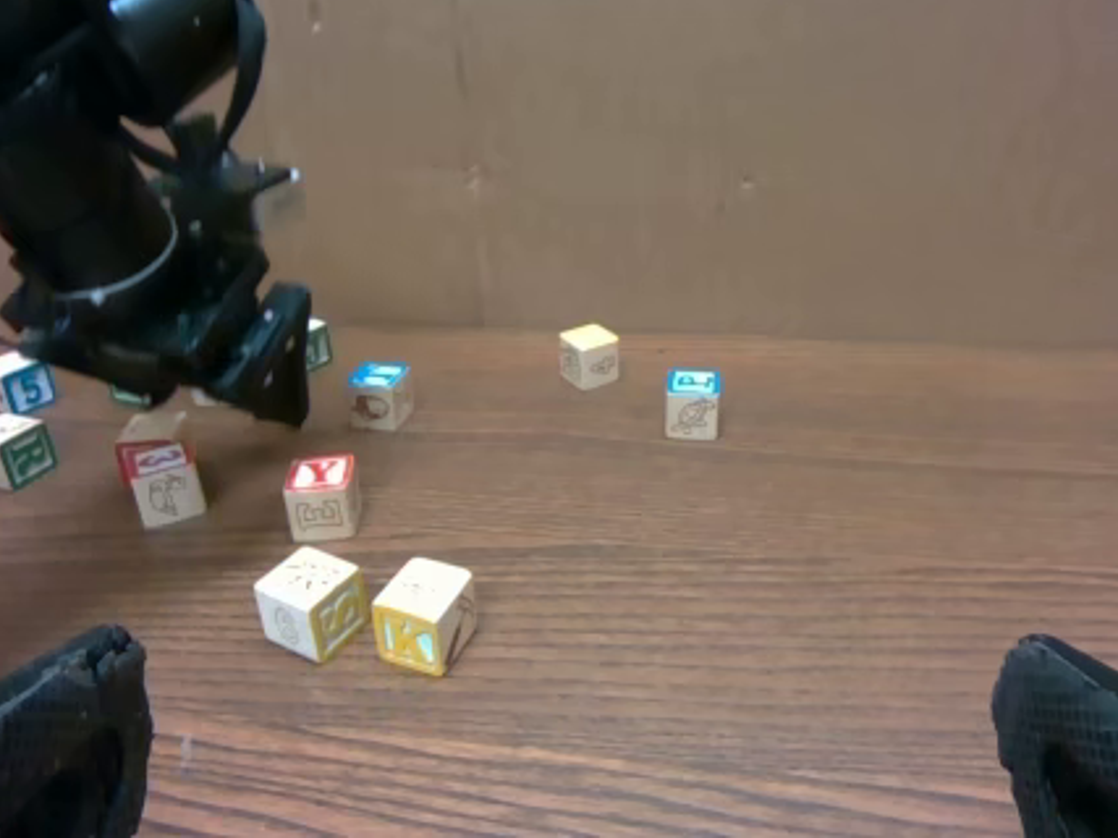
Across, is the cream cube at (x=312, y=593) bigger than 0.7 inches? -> Yes.
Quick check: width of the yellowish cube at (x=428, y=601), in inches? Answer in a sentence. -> A grasp on the yellowish cube at (x=428, y=601) requires a jaw opening of about 1.7 inches.
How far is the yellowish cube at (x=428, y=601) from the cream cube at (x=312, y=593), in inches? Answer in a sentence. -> The yellowish cube at (x=428, y=601) and the cream cube at (x=312, y=593) sit about 1.9 inches from each other.
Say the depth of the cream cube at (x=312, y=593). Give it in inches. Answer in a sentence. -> The camera's distance to the cream cube at (x=312, y=593) comes out to 13.2 inches.
